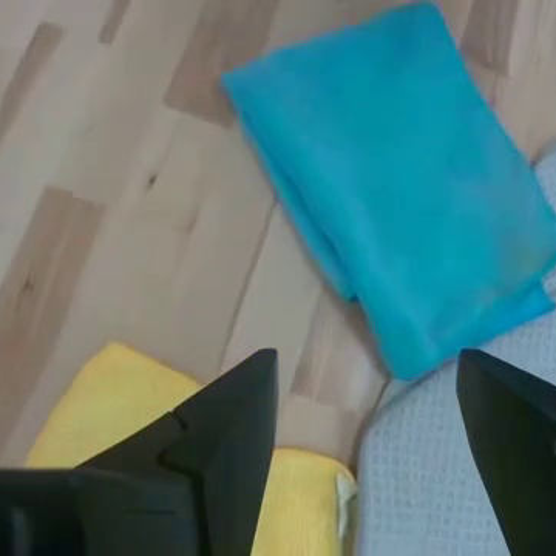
So how far away from us is the sky blue towel at pixel column 434, row 232 in this picture?
0.327 m.
How long is the sky blue towel at pixel column 434, row 232 in actual size?
Maybe 0.229 m.
